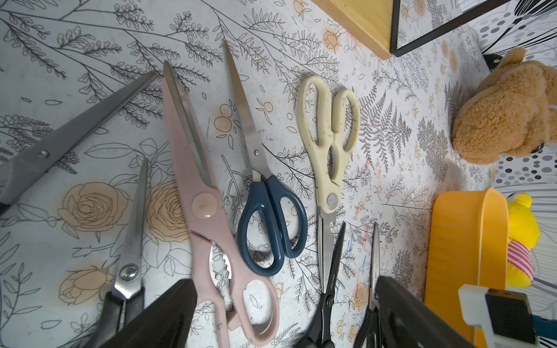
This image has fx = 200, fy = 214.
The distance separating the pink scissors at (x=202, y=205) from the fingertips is 0.071 metres.
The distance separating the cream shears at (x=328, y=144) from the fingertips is 0.130 metres.
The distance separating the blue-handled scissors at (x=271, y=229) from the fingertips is 0.060 metres.
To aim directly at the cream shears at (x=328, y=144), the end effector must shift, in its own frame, up.
